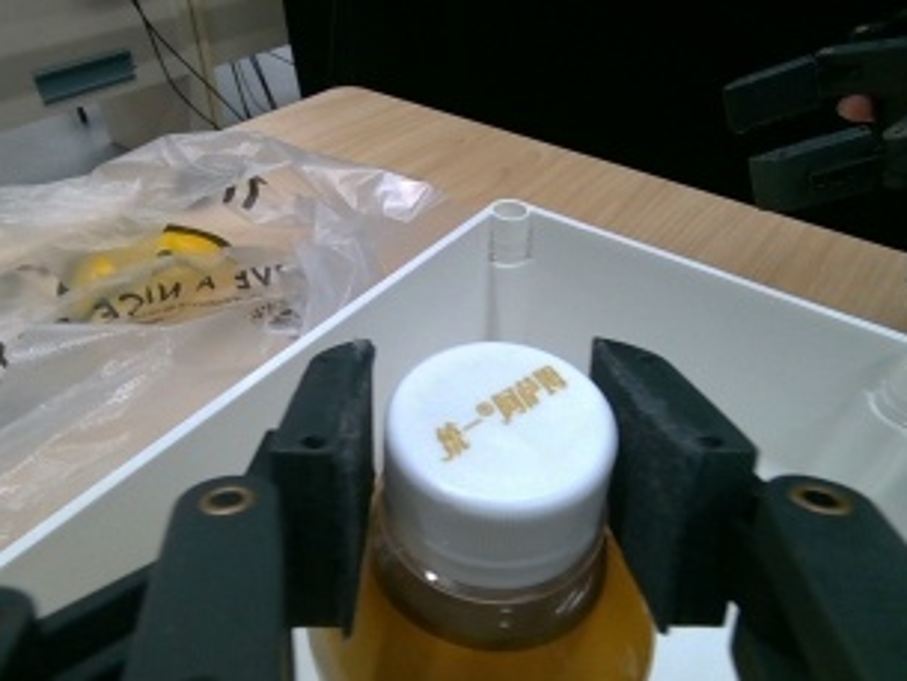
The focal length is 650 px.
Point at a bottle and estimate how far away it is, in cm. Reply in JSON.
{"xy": [504, 625], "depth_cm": 8.2}
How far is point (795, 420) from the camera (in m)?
0.264
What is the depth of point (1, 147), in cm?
193.5
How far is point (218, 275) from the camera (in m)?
0.361
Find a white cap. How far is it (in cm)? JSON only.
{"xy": [498, 450], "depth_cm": 8.0}
